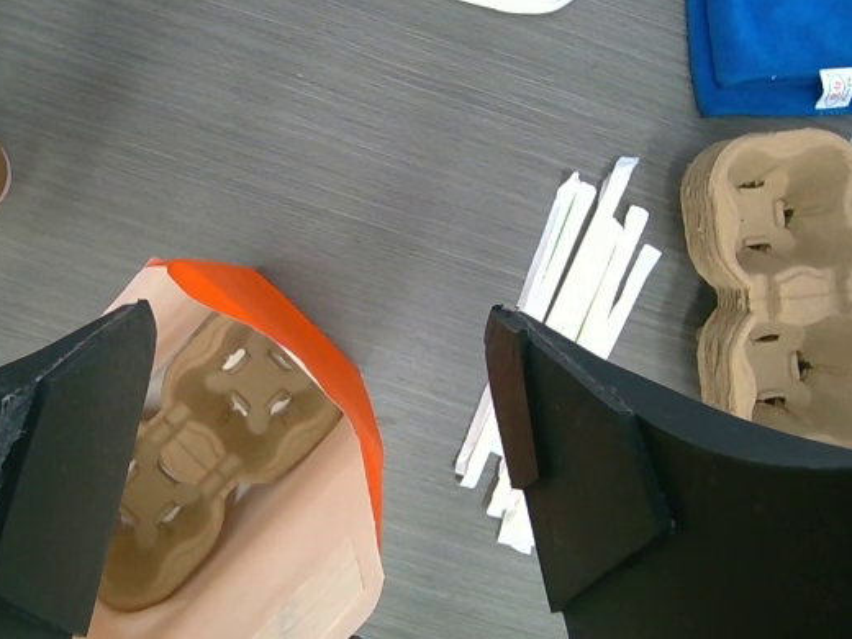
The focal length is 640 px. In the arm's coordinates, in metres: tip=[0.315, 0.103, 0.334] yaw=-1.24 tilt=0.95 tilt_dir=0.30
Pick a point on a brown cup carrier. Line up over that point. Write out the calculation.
Brown cup carrier: at (241, 416)
Where the gripper would land: (310, 301)
Offset right in the picture ≈ -0.047 m
Offset up in the picture ≈ -0.081 m
Picture right, in the arm's axes = (cos(yaw), sin(yaw)) = (cos(-1.24), sin(-1.24)) = (0.325, -0.946)
Picture up, in the arm's axes = (-sin(yaw), cos(yaw)) = (0.946, 0.325)
Move = offset right × picture right + offset up × picture up = -0.047 × (0.325, -0.946) + (-0.081) × (0.946, 0.325) = (-0.092, 0.018) m
Target = tip + move = (0.315, 0.103) + (-0.092, 0.018) = (0.223, 0.121) m
Distance to move = √((-0.092)² + 0.018²) = 0.094 m
Lined up to begin with (within 0.02 m)? 0.094 ≥ 0.02, so no
